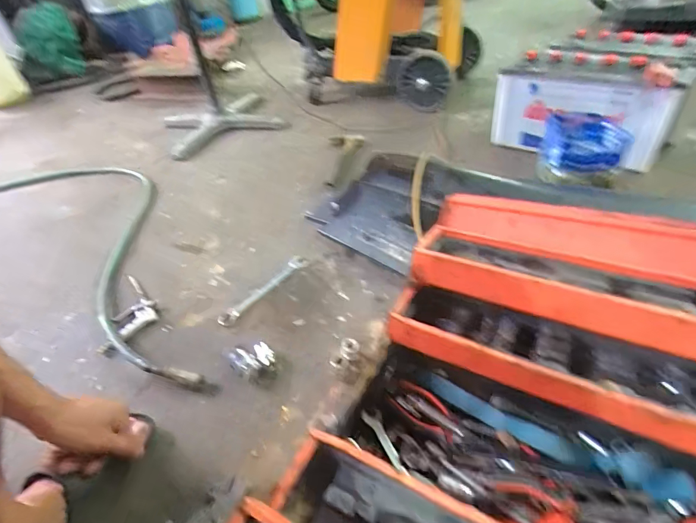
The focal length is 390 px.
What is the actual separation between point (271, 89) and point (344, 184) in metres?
1.074

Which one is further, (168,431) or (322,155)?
(322,155)

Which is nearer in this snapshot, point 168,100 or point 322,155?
point 322,155

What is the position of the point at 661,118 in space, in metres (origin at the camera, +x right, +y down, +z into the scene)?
(0.778, -0.354, 0.960)

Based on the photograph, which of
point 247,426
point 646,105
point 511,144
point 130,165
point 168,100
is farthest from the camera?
point 168,100

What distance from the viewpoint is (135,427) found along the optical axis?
57.5cm

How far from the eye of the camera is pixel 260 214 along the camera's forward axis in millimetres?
1070

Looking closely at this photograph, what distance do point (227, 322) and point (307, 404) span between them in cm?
24.5

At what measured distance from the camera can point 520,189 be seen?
86.0 centimetres

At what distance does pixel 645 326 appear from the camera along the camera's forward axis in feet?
1.406

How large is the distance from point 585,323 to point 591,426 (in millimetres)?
133

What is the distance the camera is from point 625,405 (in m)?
0.395

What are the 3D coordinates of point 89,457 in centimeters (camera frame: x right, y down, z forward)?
(-33.1, 25.0, 49.6)

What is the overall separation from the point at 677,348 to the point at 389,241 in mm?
494

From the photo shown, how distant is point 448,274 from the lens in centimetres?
52.1

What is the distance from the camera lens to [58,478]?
47.2cm

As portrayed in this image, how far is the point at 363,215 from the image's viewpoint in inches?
34.51

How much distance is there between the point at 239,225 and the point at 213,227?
69 mm

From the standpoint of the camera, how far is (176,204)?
3.894 feet

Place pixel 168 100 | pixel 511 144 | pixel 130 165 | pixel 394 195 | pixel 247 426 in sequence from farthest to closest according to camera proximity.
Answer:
pixel 168 100 > pixel 130 165 > pixel 511 144 > pixel 394 195 > pixel 247 426

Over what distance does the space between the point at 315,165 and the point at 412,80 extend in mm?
563

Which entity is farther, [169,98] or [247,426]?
[169,98]

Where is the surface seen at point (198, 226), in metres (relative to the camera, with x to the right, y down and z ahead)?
(-0.403, -0.094, 1.043)
